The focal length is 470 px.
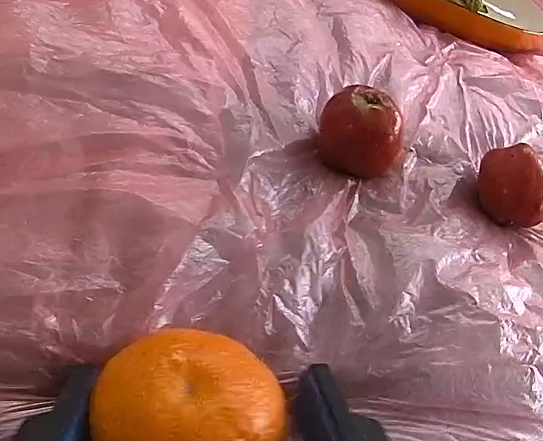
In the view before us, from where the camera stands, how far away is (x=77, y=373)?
0.326 feet

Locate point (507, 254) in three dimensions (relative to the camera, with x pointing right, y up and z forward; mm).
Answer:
(88, -11, 160)

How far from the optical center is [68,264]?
114 millimetres

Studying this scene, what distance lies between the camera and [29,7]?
172 millimetres

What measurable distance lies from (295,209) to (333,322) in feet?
0.123

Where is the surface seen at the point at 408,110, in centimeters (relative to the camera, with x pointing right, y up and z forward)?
(5.9, 4.7, 19.3)

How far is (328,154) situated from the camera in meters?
0.164

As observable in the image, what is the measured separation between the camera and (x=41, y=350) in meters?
0.100

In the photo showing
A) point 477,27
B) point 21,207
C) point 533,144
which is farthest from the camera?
point 477,27

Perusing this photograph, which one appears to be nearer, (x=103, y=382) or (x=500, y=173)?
(x=103, y=382)

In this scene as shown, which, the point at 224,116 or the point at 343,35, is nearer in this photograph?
the point at 224,116

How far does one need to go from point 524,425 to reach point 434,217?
0.254ft

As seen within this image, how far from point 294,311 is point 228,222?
32 mm

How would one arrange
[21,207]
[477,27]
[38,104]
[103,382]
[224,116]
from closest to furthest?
[103,382] → [21,207] → [38,104] → [224,116] → [477,27]

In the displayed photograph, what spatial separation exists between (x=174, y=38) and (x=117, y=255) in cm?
10.3

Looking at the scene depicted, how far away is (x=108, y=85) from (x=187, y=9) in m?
0.070

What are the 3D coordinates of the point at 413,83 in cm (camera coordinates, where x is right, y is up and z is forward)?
(6.7, 6.3, 20.7)

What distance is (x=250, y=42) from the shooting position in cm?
19.2

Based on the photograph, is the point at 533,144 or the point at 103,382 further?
the point at 533,144

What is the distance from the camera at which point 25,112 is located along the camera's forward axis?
13.6 cm

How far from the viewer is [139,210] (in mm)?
129

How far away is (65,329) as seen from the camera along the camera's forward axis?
0.341 ft

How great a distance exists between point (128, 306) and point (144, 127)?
0.062 meters
